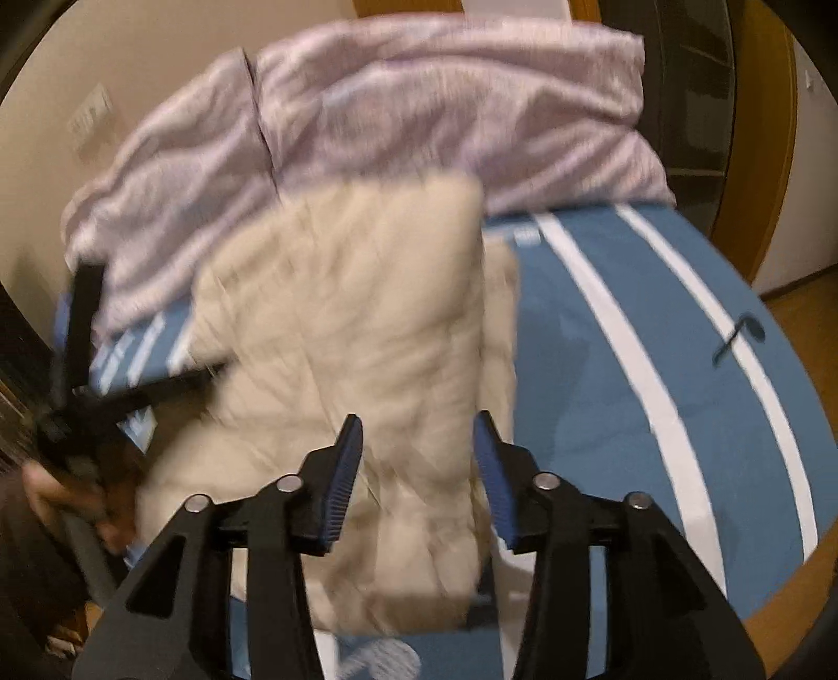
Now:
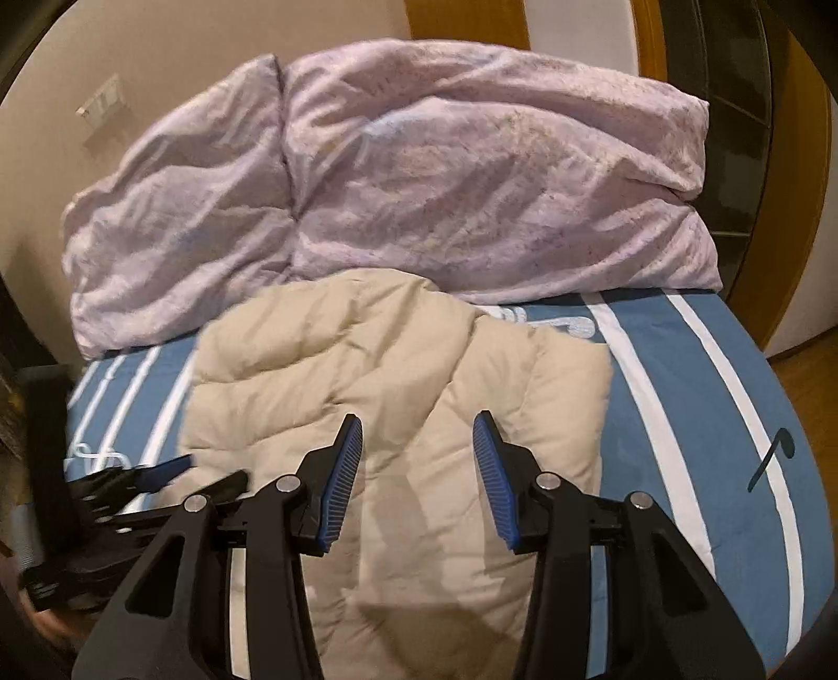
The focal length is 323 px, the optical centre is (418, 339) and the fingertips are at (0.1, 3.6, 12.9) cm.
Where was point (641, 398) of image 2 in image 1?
[588, 287]
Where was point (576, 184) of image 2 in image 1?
[503, 116]
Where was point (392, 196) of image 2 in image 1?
[350, 148]
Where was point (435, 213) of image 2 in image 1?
[387, 155]
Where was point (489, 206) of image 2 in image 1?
[430, 143]
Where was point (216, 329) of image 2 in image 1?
[212, 267]
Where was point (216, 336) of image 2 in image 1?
[212, 270]
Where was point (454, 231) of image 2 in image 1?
[404, 167]
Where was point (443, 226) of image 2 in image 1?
[395, 165]
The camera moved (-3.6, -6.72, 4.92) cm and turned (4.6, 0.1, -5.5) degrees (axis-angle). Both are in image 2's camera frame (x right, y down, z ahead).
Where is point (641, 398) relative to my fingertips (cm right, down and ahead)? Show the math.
In image 1: (588, 287)
Lens distortion: too large to triangulate
Estimated depth ≈ 23.7 cm
Right of the camera ≈ 20.1 cm
Down from the camera ≈ 5.3 cm
Offset = (right, down, depth) − fingertips = (20.1, 5.3, 23.7) − (0.1, 3.6, 12.9) = (20.0, 1.7, 10.8) cm
Between the fingers? no
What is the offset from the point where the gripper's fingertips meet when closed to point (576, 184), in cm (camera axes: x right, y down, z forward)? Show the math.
In image 1: (503, 116)
Lens distortion: too large to triangulate
Estimated depth ≈ 25.6 cm
Right of the camera ≈ 15.1 cm
Down from the camera ≈ -14.8 cm
Offset = (right, down, depth) − fingertips = (15.1, -14.8, 25.6) − (0.1, 3.6, 12.9) = (15.0, -18.4, 12.7) cm
Between the fingers? no
